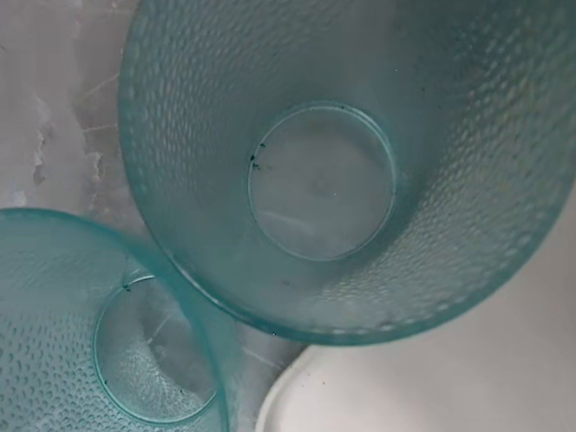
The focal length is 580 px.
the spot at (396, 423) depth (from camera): 208 mm
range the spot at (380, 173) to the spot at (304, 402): 82 mm
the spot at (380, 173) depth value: 217 mm
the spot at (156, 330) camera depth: 215 mm
